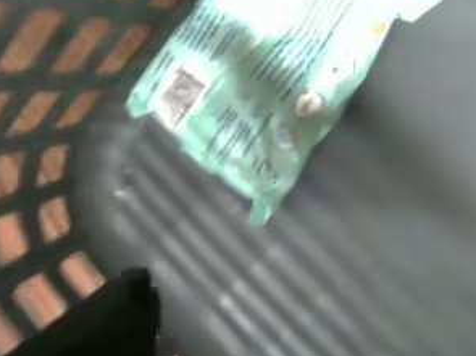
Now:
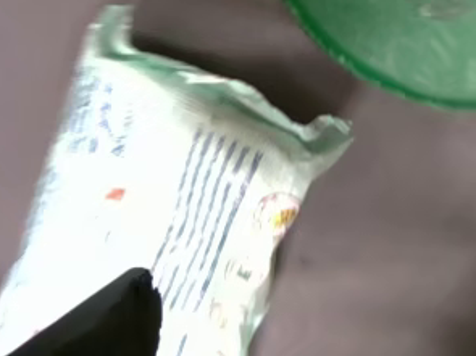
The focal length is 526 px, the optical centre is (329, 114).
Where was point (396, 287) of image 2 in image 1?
out of view
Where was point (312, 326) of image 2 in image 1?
out of view
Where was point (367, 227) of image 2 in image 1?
out of view
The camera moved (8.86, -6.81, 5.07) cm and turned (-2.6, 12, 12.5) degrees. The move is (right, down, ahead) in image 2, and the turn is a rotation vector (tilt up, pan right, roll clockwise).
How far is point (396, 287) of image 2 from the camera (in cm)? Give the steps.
In image 1: out of view, so can't triangulate
Estimated depth ≈ 16.8 cm
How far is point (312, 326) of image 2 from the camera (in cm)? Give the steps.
In image 1: out of view, so can't triangulate
Estimated depth ≈ 17.1 cm
